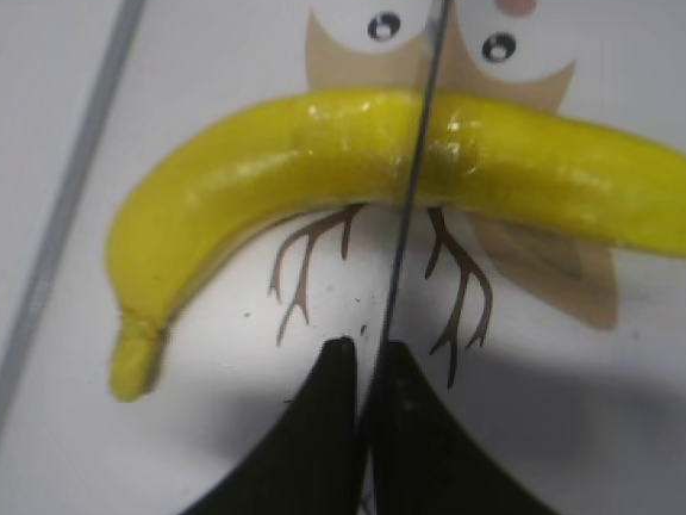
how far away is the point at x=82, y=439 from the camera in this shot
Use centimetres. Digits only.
18.1
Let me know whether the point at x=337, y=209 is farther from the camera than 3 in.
Yes
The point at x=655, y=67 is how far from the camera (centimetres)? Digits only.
17.3
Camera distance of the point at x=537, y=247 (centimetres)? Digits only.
17.2
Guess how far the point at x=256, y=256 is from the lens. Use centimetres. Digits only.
17.9
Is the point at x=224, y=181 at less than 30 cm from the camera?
Yes
